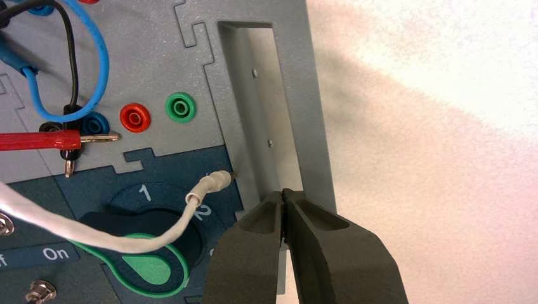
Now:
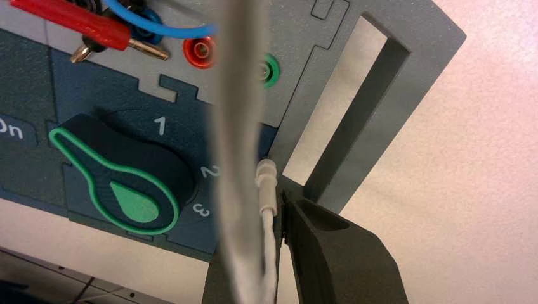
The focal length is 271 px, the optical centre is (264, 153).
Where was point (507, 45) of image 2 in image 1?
[436, 183]
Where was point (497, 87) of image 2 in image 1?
[437, 210]
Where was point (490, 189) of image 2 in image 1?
[456, 289]
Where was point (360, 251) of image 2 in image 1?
on the gripper
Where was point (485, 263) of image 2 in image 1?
out of view
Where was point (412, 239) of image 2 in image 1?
out of view
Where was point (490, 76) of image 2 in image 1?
[430, 204]
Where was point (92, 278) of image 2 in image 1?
out of view
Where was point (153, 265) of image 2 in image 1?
out of view
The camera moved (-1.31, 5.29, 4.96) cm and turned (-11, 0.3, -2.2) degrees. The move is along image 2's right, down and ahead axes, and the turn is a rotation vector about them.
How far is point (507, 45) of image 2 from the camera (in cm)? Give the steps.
In image 1: (436, 183)
Lens distortion: small
Corrected for the turn = (436, 183) rotated by (11, -0.3, 2.2) degrees = (433, 137)
Parallax in y = 137 - 45 = 92 px
Pixels from centre = 137 - 153 = -16 px
Depth = (focal length * move down - pixels from centre * move ahead) / parallax = (271 * 5.29 - (-16) * 4.96) / 92 = (1433.59 - (-79.36)) / 92 = 1512.95 / 92 = 16.4 cm
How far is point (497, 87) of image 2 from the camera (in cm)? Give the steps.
In image 1: (437, 210)
Lens distortion: small
Corrected for the turn = (437, 210) rotated by (11, -0.3, 2.2) degrees = (430, 163)
Parallax in y = 163 - 87 = 76 px
Pixels from centre = 163 - 153 = 10 px
Depth = (focal length * move down - pixels from centre * move ahead) / parallax = (271 * 5.29 - 10 * 4.96) / 76 = (1433.59 - 49.6) / 76 = 1383.99 / 76 = 18.2 cm
